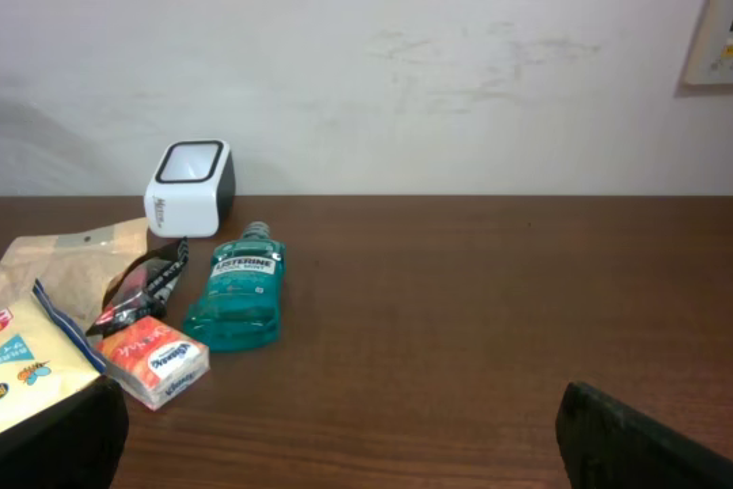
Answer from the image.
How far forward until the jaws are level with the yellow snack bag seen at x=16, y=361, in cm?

~15.6 centimetres

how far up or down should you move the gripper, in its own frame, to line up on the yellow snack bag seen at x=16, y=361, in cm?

down: 12.0 centimetres

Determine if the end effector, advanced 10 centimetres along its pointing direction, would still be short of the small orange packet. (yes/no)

yes

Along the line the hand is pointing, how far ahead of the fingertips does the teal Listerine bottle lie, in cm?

~22.4 centimetres

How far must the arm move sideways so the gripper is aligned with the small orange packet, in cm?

left: 13.0 centimetres

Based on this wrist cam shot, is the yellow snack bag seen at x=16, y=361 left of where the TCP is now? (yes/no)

yes

